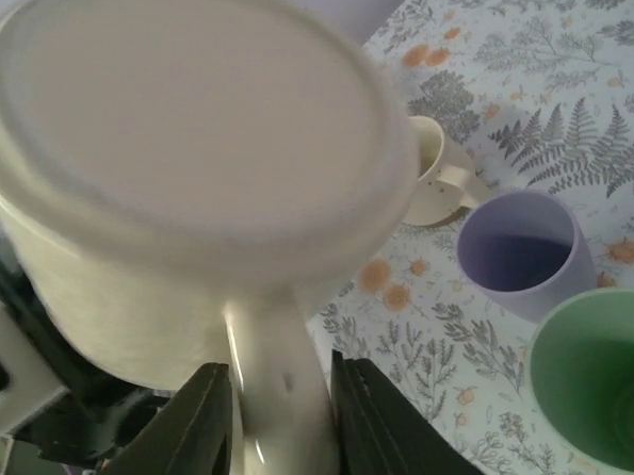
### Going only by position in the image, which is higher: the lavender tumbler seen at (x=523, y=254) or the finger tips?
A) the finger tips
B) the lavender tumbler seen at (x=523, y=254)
B

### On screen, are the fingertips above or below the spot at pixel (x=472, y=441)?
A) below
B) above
B

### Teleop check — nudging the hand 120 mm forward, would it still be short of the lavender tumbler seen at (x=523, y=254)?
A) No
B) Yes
B

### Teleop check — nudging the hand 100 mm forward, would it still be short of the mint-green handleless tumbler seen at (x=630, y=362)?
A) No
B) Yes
B

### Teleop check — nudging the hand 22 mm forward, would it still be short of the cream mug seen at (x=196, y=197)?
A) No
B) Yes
A

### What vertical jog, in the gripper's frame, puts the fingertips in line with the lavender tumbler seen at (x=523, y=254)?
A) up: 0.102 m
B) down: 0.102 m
B

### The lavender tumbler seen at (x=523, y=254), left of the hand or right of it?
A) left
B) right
B

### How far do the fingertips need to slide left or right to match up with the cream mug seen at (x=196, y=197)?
Left: 0.019 m.

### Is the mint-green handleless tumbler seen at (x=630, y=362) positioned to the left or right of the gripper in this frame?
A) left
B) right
B

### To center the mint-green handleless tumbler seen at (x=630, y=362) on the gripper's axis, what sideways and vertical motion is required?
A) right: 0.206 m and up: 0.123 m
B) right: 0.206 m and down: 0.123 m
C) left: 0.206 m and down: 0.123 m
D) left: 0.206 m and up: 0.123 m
B

